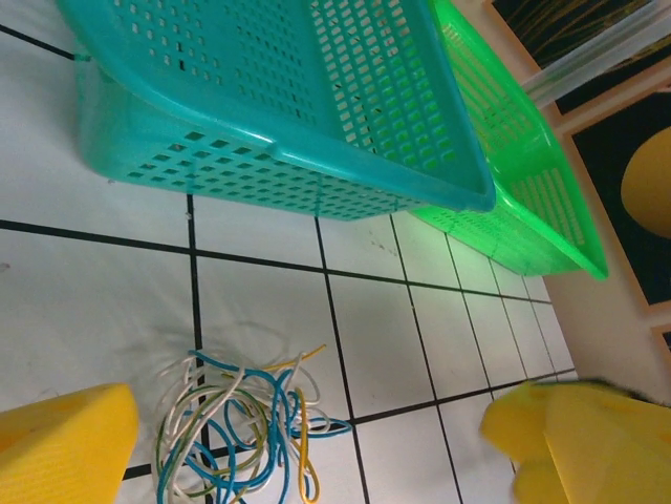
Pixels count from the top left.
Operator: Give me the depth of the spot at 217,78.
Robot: 28.3 cm
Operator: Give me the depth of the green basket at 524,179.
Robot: 64.6 cm
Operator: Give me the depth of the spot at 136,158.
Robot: 17.2 cm
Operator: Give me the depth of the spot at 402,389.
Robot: 30.3 cm
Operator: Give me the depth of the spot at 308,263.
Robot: 28.1 cm
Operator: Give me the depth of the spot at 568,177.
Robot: 61.1 cm
